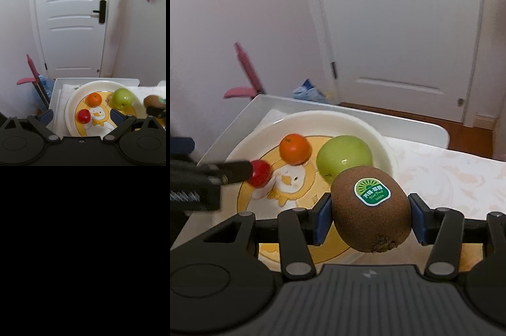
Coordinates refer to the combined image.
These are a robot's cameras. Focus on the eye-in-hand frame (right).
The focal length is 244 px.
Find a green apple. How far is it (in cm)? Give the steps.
Pixel: (344, 152)
Opposite edges: (316, 167), (368, 144)
Size in the image = √((368 − 316)² + (167 − 144)²) = 57 px
Physical size ≈ 5.4 cm
Depth = focal length × physical size ÷ size in the image = 244 × 5.4 ÷ 57 = 23.1 cm
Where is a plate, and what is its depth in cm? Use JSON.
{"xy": [333, 117], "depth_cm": 28.8}
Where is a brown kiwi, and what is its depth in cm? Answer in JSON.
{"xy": [370, 210], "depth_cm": 11.6}
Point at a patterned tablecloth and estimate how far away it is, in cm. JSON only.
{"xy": [479, 181], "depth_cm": 24.5}
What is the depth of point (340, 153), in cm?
22.3
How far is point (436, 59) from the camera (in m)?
1.10
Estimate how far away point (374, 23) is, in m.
1.06
